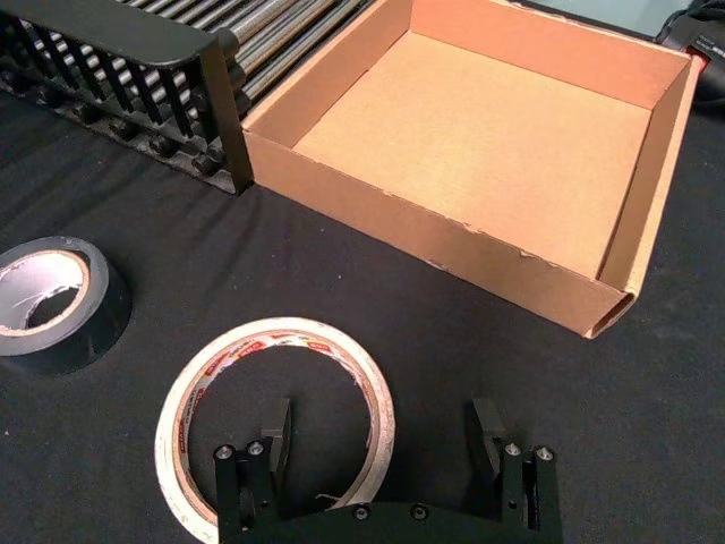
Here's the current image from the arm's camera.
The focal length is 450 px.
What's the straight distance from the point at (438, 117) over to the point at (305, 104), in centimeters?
roughly 8.9 cm
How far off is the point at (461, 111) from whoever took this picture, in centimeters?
29.9 cm.
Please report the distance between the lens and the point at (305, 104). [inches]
Close to 10.5 in.
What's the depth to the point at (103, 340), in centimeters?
Its depth is about 19.8 cm.
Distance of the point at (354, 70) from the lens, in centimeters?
About 30.4 cm.
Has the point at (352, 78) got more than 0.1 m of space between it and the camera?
yes
